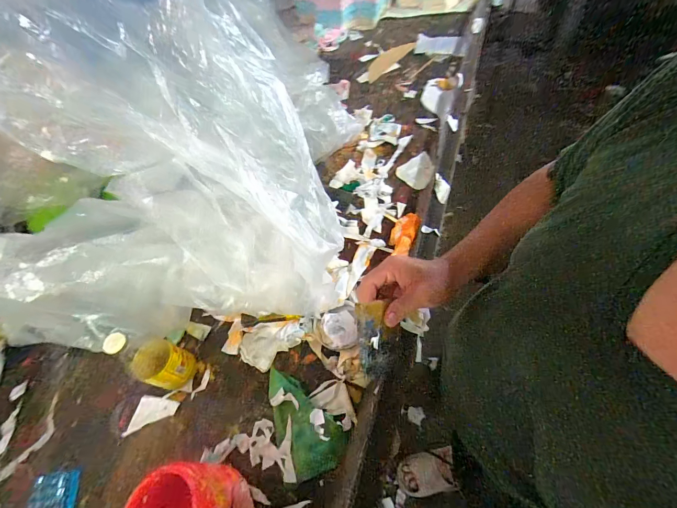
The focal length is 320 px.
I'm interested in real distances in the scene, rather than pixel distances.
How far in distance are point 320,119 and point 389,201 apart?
0.231 meters

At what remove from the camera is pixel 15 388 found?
24.17 inches

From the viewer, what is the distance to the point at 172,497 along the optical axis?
0.347 m

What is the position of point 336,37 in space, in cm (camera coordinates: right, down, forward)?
(-0.7, -78.7, 116.7)

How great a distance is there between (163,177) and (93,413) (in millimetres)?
433

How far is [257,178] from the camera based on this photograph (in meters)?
0.435

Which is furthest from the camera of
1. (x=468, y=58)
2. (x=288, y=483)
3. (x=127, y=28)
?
(x=468, y=58)

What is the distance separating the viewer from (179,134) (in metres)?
0.404

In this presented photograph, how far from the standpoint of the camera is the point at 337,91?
3.119 ft

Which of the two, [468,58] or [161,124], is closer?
[161,124]

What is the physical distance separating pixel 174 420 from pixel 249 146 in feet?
1.533

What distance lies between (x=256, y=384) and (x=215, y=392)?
76mm

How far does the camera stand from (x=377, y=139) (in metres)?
0.854

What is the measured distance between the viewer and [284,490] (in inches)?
17.90

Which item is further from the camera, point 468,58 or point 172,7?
point 468,58

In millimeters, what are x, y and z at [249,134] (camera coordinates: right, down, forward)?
(-113, -152, 409)

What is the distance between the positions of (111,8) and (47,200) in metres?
0.526

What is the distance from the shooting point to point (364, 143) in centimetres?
84.3

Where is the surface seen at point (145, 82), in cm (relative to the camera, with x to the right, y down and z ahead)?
(-23.1, -20.5, 38.2)

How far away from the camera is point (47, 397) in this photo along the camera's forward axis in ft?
1.955

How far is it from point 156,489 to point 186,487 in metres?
0.030

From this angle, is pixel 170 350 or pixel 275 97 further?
pixel 170 350

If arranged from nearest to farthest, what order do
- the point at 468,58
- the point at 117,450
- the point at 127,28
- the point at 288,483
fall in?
the point at 127,28 < the point at 288,483 < the point at 117,450 < the point at 468,58
